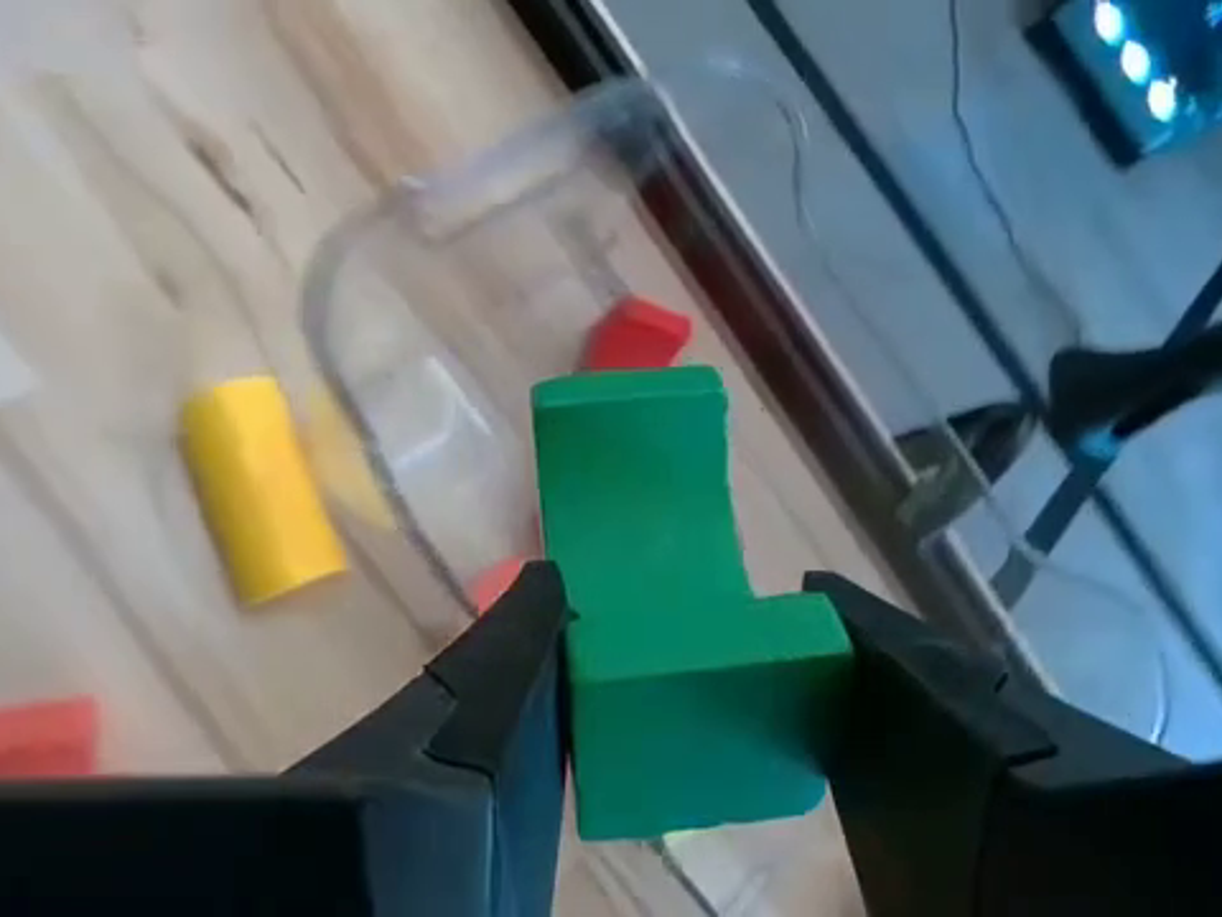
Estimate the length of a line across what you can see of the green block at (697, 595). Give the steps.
Real size ≈ 5.8 cm
Edges: (670, 368), (725, 823)
Size in the image = √((725 − 670)² + (823 − 368)²) = 458 px
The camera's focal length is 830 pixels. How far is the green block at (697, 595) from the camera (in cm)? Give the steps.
Depth = focal length × real size ÷ size in the image = 830 × 5.8 ÷ 458 = 10.5 cm
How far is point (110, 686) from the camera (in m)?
0.222
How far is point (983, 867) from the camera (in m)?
0.061
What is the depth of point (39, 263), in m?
0.240
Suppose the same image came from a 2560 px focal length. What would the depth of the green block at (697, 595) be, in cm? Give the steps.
Depth = focal length × real size ÷ size in the image = 2560 × 5.8 ÷ 458 = 32.4 cm
